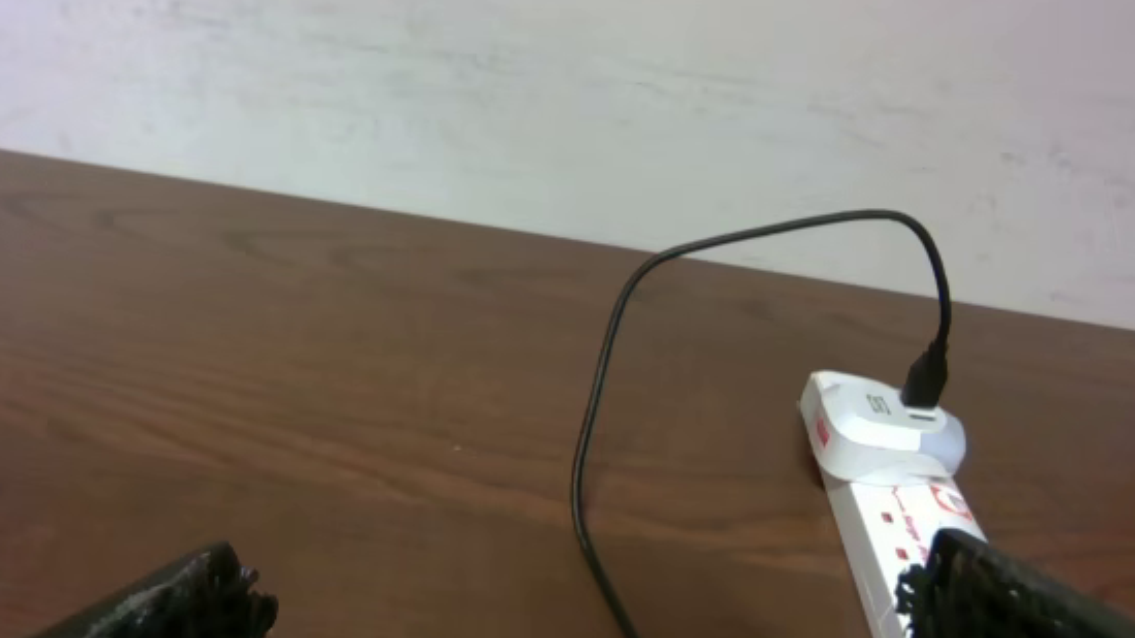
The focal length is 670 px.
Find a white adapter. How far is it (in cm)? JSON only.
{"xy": [890, 449], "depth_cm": 32.9}
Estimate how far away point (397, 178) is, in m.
0.606
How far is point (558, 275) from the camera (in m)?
0.544
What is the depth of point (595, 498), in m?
0.336
